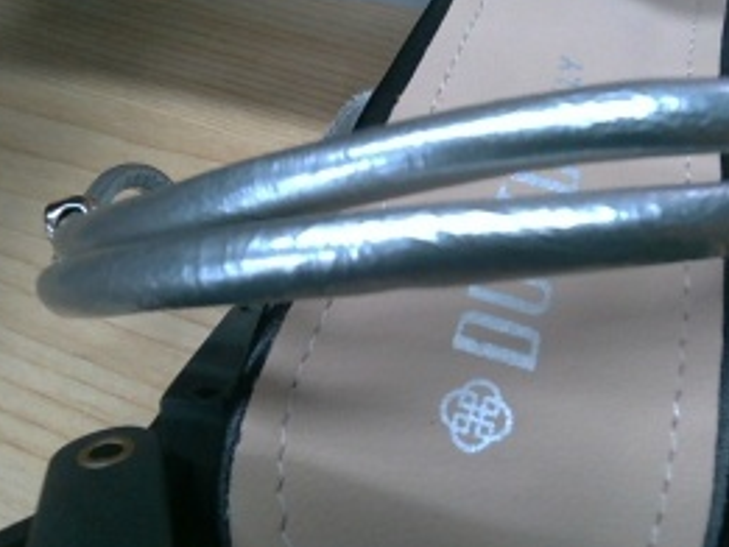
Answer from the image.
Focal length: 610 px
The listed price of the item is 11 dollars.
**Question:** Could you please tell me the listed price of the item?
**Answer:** It is 11 dollars.

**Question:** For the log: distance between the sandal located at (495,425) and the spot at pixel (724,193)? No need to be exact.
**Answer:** 3 centimetres.

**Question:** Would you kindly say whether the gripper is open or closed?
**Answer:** Sorry, I can't tell from this view.

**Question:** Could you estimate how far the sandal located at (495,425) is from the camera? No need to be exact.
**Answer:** 6 centimetres.

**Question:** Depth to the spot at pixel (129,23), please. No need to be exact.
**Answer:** 17 centimetres.

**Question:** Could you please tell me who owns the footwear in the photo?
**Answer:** Sorry, the photo can't tell me that.

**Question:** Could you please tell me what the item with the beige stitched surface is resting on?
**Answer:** It appears to be resting on a light wooden surface.

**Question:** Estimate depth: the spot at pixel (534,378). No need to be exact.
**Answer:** 6 centimetres.

